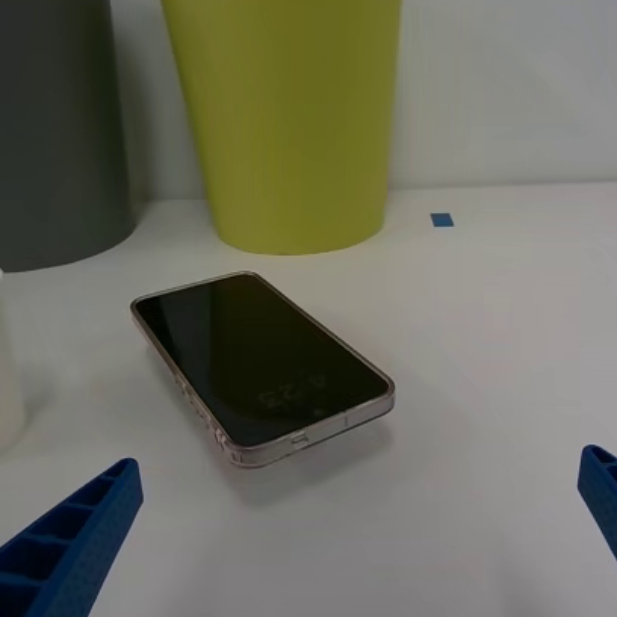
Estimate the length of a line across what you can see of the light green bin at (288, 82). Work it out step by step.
Physical span ≈ 16.7 cm
Edge pixels: (185, 96), (393, 96)
Span in the image = 393 − 185 = 208 px
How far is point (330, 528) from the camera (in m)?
0.243
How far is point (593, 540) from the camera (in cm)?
23.5
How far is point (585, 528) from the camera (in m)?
0.240
